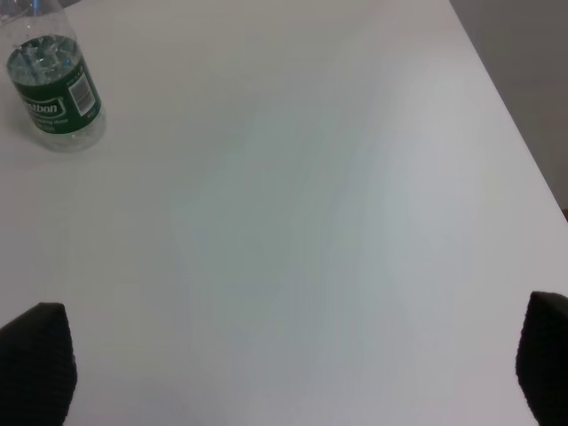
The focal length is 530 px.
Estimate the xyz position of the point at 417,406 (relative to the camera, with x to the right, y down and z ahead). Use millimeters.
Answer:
(83, 117, 330)

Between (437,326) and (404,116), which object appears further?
(404,116)

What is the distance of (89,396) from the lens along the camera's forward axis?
335 millimetres

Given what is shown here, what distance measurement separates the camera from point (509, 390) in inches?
13.23

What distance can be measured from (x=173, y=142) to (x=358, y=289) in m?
0.21

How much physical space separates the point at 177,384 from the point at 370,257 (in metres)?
0.16

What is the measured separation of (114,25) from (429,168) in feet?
1.18

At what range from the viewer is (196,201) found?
426mm

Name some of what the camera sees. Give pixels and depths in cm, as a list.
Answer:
- bottle [53, 98]: 41.3 cm

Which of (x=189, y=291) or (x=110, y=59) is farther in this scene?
(x=110, y=59)

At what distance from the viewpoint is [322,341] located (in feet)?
1.17

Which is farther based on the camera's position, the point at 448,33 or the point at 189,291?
the point at 448,33

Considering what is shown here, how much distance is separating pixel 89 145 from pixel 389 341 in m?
0.29

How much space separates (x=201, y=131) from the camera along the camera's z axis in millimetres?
473

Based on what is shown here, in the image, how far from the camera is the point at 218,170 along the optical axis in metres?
0.45

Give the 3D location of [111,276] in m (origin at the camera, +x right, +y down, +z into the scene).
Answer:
(-0.122, 0.043, 0.386)

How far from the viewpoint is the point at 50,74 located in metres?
0.40

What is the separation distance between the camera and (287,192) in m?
0.43
